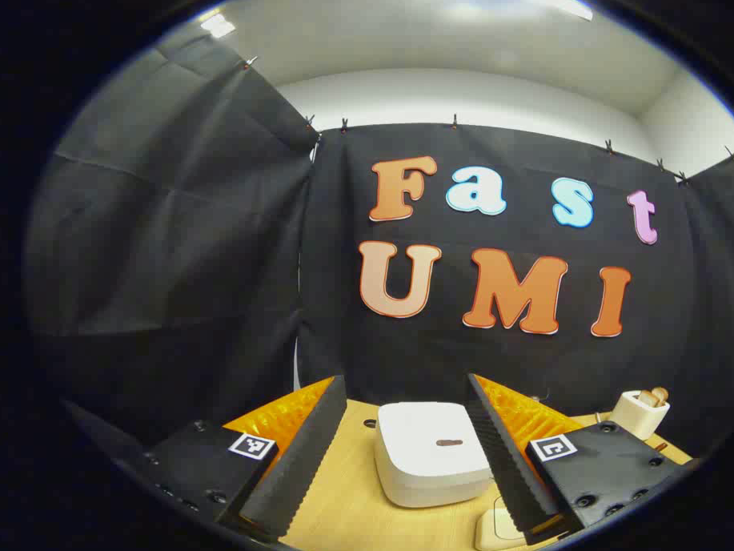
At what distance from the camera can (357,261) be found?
3.430 ft

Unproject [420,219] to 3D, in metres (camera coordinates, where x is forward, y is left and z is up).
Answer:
(0.948, -0.202, 0.248)

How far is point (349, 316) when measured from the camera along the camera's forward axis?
1.051m

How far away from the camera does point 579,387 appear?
0.642m

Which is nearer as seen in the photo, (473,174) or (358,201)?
(473,174)

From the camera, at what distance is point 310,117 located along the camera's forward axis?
3.750ft

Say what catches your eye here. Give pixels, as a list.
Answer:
- small dark button (449, 444)
- cream container (497, 528)
- wooden table (342, 496)

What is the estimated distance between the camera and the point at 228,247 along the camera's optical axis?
747 millimetres

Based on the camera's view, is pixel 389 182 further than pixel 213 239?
Yes

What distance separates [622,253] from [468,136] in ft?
2.892

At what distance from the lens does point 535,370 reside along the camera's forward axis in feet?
2.388

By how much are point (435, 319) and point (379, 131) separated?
1.016 metres

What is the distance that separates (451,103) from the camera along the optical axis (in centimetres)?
100.3

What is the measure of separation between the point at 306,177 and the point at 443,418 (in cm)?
117.1

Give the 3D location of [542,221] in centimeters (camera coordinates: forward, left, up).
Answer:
(77.6, -64.8, 23.5)

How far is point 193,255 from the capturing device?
62.0 centimetres

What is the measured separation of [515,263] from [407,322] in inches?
18.43
